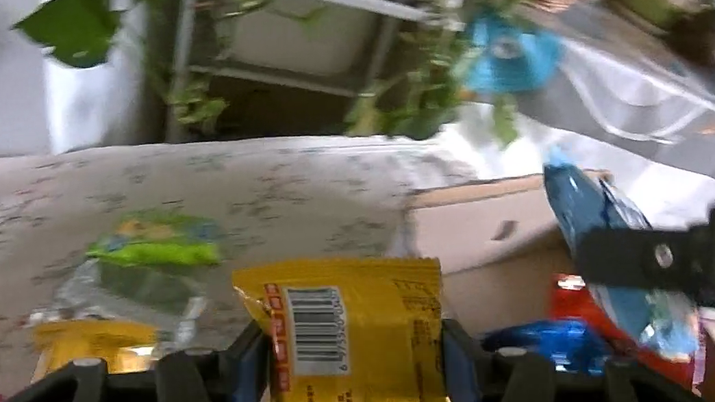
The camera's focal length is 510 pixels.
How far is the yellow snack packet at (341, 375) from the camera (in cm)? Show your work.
Real size ~ 4.3 cm
Edges: (272, 386), (440, 361)
Size in pixels = sqrt((440 - 272)**2 + (386 - 361)**2) = 170 px
Depth = focal length * real size / size in pixels = 510 * 4.3 / 170 = 12.9 cm
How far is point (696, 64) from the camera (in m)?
0.647
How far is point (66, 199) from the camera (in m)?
0.332
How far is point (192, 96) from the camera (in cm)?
36.2
